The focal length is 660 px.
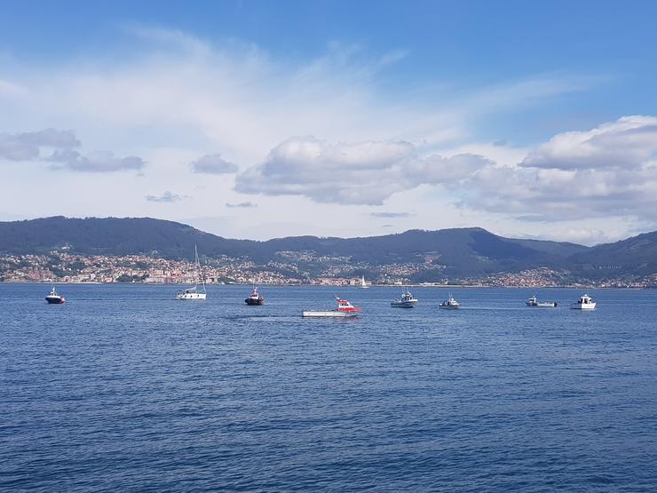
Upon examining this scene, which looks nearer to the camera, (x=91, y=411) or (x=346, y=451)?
(x=346, y=451)

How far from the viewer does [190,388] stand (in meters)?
54.2

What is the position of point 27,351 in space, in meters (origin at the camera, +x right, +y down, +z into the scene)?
(-34.67, 12.05, 76.44)

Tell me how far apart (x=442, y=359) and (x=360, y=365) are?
34.3 feet

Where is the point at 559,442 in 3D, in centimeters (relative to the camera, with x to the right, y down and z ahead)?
(1378, 1169, 3959)

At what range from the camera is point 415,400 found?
164 feet

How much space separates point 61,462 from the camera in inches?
1356

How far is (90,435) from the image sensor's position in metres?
39.2

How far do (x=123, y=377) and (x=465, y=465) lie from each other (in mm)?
34645

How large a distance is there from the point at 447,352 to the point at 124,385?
1569 inches

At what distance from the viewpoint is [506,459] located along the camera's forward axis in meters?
36.3

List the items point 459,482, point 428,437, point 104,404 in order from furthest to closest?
point 104,404 > point 428,437 > point 459,482

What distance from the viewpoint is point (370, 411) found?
46219 millimetres

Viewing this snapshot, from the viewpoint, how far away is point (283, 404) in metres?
48.4

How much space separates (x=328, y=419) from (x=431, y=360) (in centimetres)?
3062

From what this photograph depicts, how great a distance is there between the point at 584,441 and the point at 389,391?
17273 millimetres

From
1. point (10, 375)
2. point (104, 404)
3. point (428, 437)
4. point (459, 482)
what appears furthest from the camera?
point (10, 375)

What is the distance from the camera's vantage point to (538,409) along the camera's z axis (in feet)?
157

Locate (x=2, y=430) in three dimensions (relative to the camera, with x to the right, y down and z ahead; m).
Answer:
(-19.62, 11.05, 39.97)

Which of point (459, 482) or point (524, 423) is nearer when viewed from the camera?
point (459, 482)

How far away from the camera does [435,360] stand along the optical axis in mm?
72375

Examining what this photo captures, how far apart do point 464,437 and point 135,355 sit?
147 feet
